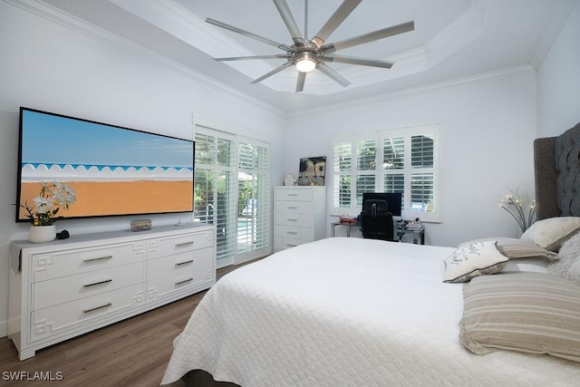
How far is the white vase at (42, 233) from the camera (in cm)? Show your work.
Opposite edges: (29, 234), (56, 233)
Physical span ~ 21.0 cm
Span in pixels = sqrt((56 - 29)**2 + (234 - 233)**2) = 27 px
Focal length ~ 260 px
Depth = focal length * physical span / span in pixels = 260 * 21.0 / 27 = 202.2 cm
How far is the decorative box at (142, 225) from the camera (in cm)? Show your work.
Opposite edges: (130, 226), (151, 224)
Physical span ~ 22.0 cm
Span in pixels = sqrt((151 - 130)**2 + (226 - 224)**2) = 21 px
Depth = focal length * physical span / span in pixels = 260 * 22.0 / 21 = 272.4 cm
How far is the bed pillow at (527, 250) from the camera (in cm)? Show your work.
Opposite edges: (500, 252), (556, 252)
Physical span ~ 33.7 cm
Span in pixels = 556 - 500 = 56 px
Depth = focal length * physical span / span in pixels = 260 * 33.7 / 56 = 156.5 cm
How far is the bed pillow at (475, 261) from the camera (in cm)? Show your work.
Opposite edges: (443, 278), (509, 259)
Physical span ~ 36.4 cm
Span in pixels = sqrt((509 - 443)**2 + (278 - 259)**2) = 69 px
Depth = focal length * physical span / span in pixels = 260 * 36.4 / 69 = 137.2 cm
